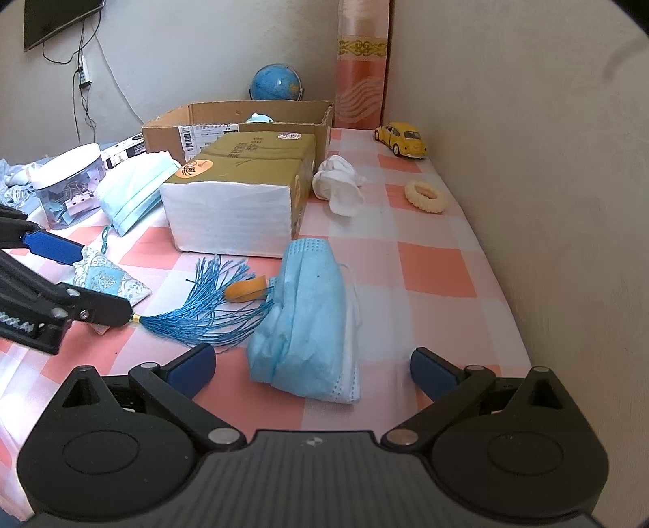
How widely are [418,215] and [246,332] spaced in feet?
0.64

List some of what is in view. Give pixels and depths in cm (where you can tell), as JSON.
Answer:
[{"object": "orange earplug", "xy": [245, 291], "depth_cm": 17.7}, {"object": "yellow toy car", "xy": [401, 137], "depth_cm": 39.6}, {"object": "cream hair ring", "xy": [426, 195]}, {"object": "small globe", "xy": [276, 83], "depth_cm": 94.7}]

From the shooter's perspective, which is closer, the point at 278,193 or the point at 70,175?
the point at 278,193

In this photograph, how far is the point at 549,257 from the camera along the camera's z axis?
158mm

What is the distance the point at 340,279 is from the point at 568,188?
16.0cm

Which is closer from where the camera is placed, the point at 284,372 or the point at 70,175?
the point at 284,372

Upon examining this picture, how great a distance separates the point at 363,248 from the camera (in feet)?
0.75

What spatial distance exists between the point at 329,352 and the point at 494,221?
0.658 ft

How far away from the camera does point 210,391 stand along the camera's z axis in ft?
0.45

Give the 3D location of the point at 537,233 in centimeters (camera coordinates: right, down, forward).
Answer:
(15.7, -3.2, 17.2)

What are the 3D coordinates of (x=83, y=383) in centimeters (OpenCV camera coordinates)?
(-7.0, 3.1, 6.6)

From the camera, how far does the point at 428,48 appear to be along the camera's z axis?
1.262 ft

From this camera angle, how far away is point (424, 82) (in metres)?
0.43

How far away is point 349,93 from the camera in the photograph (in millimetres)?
774

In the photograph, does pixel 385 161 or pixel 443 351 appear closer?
pixel 443 351

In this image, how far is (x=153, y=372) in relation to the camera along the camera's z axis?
8.7cm

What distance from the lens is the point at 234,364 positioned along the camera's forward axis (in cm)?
15.0

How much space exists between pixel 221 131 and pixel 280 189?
0.575 feet
